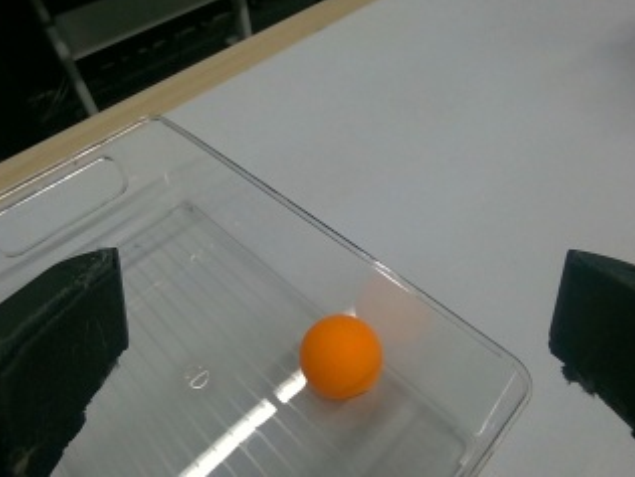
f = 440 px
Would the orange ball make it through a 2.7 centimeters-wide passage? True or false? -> false
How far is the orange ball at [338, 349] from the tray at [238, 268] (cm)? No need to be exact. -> 11
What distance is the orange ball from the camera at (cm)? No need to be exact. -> 20
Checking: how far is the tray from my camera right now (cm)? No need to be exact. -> 29
